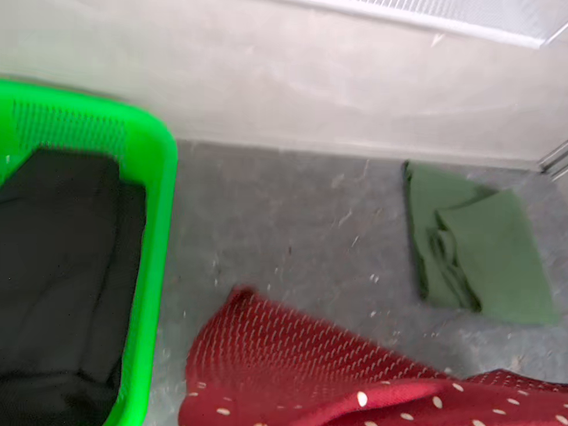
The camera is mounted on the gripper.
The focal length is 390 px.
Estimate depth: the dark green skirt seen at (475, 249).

662 mm from the camera.

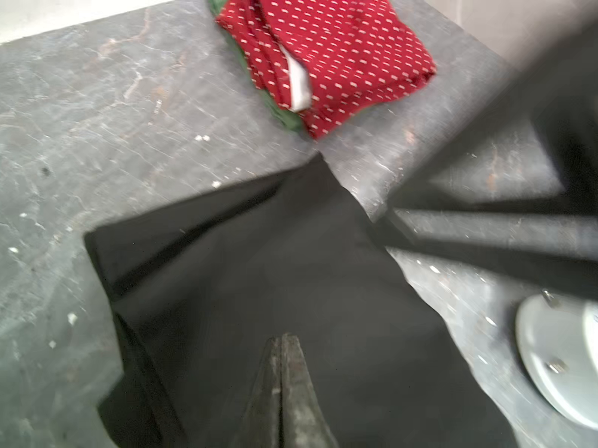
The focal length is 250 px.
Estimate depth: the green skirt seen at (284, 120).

264 mm from the camera.

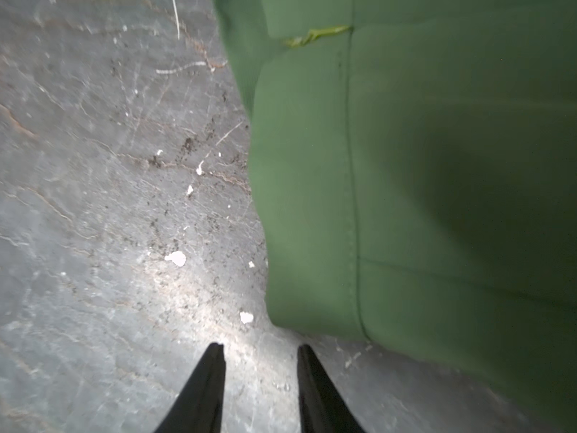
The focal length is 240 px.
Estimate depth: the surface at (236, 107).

139 mm from the camera.

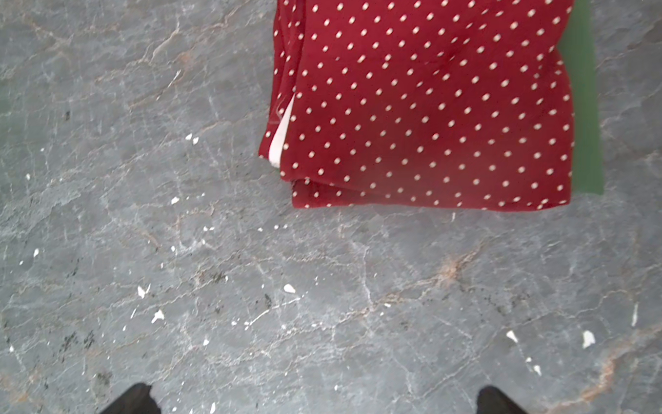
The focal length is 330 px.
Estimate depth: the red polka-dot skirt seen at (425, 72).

213 mm from the camera.

